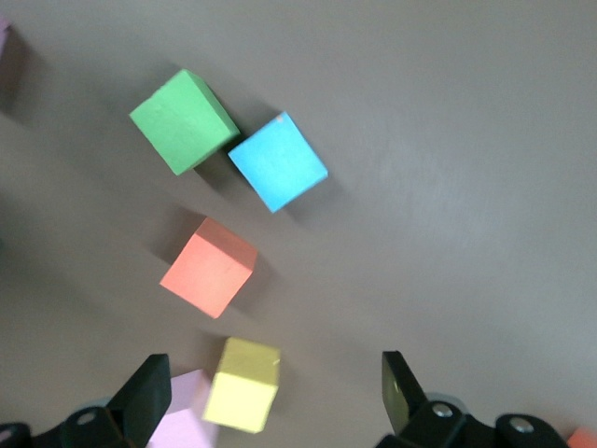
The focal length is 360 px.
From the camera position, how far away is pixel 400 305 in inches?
15.60

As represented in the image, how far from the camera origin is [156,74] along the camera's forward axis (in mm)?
328

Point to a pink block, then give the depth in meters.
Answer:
(182,415), 0.356 meters

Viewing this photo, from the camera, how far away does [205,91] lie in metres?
0.298

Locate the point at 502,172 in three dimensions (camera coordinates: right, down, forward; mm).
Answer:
(201, -53, 358)

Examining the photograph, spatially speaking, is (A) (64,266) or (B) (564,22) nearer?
(B) (564,22)

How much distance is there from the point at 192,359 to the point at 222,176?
214 millimetres

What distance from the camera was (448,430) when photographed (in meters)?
0.095

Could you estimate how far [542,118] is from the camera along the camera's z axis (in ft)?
1.129

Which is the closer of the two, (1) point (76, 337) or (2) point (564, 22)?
(2) point (564, 22)

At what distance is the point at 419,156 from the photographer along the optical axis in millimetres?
353

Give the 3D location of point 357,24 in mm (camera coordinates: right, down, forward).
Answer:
(51, -179, 320)

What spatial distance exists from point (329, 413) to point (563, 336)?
28.6cm

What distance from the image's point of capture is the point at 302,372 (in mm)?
418

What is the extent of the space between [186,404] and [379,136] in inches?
12.96

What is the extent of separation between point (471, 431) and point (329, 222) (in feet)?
0.910

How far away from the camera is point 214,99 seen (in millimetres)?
314

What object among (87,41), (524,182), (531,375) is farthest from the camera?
(531,375)
